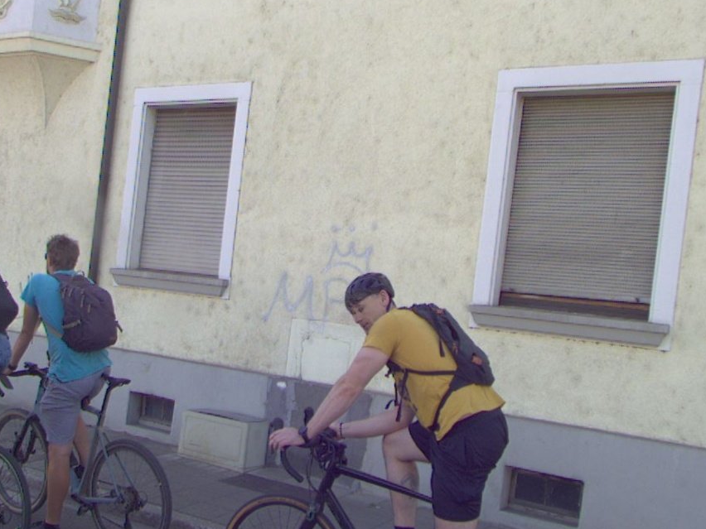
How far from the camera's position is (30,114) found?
950 centimetres

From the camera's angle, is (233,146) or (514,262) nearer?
(514,262)

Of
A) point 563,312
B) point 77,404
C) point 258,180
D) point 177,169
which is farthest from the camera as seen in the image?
point 177,169

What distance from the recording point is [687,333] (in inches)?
246

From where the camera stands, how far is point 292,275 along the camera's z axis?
7.77 metres

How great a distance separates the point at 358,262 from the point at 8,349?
3.75 meters

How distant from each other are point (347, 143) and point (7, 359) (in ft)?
13.6

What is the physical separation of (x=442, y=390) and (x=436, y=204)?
376cm

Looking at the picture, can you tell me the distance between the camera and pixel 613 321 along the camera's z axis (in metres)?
6.34

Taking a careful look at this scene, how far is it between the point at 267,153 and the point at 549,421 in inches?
141

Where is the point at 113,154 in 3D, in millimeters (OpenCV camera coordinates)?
(-2652, -1172, 8916)

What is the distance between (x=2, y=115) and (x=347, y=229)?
4977 millimetres

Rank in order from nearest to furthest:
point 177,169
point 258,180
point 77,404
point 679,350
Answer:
point 77,404 → point 679,350 → point 258,180 → point 177,169

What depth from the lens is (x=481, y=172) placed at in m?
7.07

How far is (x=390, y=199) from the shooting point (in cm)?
739

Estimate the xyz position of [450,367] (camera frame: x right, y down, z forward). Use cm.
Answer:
(42, 44, 364)

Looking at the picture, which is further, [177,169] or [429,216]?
[177,169]

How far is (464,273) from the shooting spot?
704 cm

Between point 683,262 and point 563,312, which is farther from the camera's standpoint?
point 563,312

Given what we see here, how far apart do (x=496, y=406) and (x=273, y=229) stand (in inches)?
181

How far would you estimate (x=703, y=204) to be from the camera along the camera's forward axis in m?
6.33

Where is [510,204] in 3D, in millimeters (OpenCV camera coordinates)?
(1302, -470, 7068)

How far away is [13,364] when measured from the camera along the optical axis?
4.38 metres
